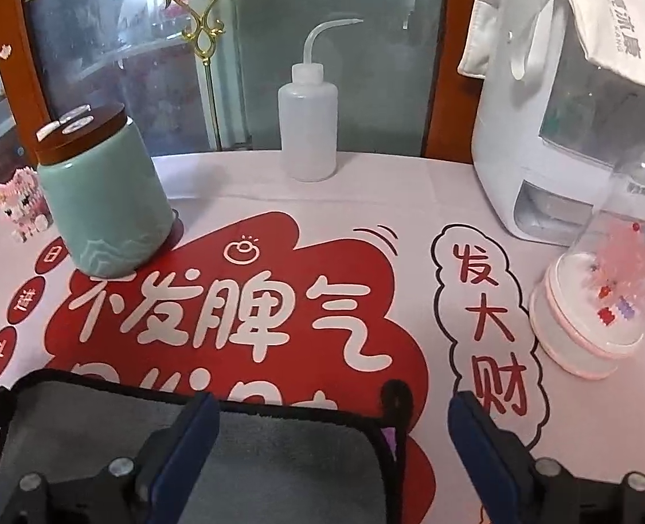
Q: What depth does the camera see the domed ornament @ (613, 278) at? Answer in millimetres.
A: around 187 mm
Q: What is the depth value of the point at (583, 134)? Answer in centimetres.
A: around 22.3 cm
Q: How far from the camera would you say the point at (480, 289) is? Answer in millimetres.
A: around 275 mm
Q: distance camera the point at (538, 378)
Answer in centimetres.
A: around 21.3 cm
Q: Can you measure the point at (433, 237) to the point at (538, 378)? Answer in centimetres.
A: around 16.0 cm
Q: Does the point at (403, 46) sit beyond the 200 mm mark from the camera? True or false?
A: true
